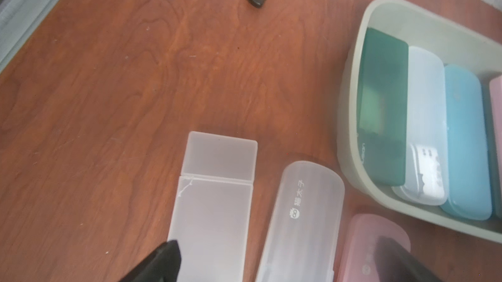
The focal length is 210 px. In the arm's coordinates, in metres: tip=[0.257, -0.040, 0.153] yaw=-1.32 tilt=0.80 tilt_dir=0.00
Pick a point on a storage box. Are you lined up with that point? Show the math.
Storage box: at (349, 103)
Going straight down, the gripper lands at: (248, 218)
Gap right in the image ≈ 0.096 m
Gap up in the image ≈ 0.109 m
Image right, in the arm's axes = (cos(yaw), sin(yaw)) = (cos(-1.32), sin(-1.32)) = (0.248, -0.969)
Image up, in the arm's axes = (-sin(yaw), cos(yaw)) = (0.969, 0.248)
Move = gap right × image right + gap up × image up = 0.096 × (0.248, -0.969) + 0.109 × (0.969, 0.248) = (0.129, -0.066) m
New position = tip + move = (0.257, -0.040) + (0.129, -0.066) = (0.386, -0.106) m
Length of the move = √(0.129² + (-0.066)²) = 0.145 m
Lined up (within 0.02 m)? 0.145 ≥ 0.02, so no
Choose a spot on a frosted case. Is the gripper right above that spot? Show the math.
Frosted case: at (302, 220)
Going straight down, the gripper lands at: (248, 218)
Gap right in the image ≈ 0.058 m
Gap up in the image ≈ -0.003 m
Image right, in the arm's axes = (cos(yaw), sin(yaw)) = (cos(-1.32), sin(-1.32)) = (0.248, -0.969)
Image up, in the arm's axes = (-sin(yaw), cos(yaw)) = (0.969, 0.248)
Move = gap right × image right + gap up × image up = 0.058 × (0.248, -0.969) + (-0.003) × (0.969, 0.248) = (0.011, -0.057) m
New position = tip + move = (0.257, -0.040) + (0.011, -0.057) = (0.268, -0.097) m
Length of the move = √(0.011² + (-0.057)²) = 0.058 m
Lined up (within 0.02 m)? 0.058 ≥ 0.02, so no
